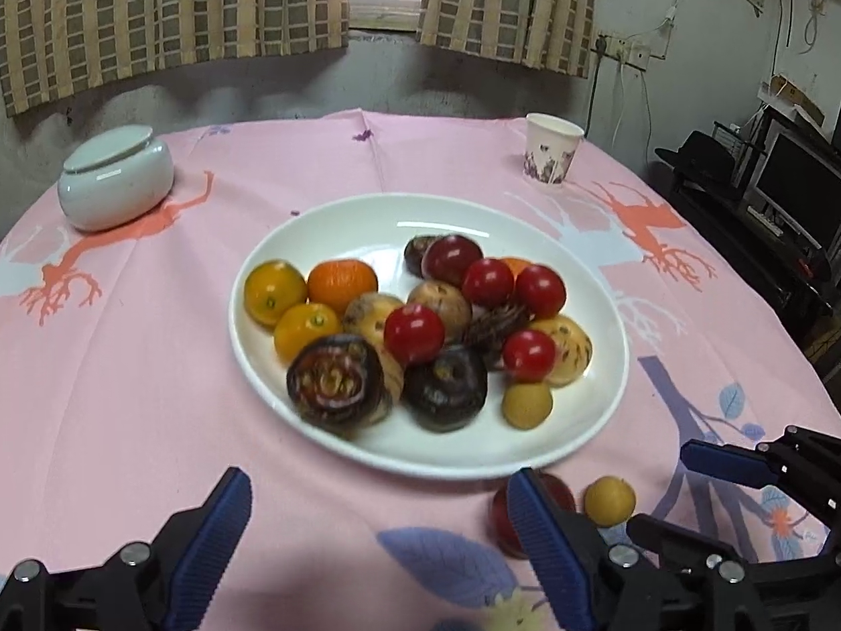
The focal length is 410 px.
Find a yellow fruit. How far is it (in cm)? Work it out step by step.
Location: (275, 286)
Edge pixels: (246, 311), (297, 270)
Apparent size = sqrt((297 - 246)**2 + (311 - 270)**2) = 65 px
Physical size ~ 3.8 cm
Distance = focal length * physical size / apparent size = 410 * 3.8 / 65 = 24.0 cm
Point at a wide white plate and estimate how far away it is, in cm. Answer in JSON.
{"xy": [372, 228], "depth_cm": 32.1}
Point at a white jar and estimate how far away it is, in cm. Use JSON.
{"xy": [118, 174], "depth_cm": 31.7}
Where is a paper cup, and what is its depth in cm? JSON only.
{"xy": [554, 138], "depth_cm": 38.8}
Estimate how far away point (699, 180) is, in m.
0.870
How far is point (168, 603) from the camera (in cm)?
6.2
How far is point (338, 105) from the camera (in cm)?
91.4
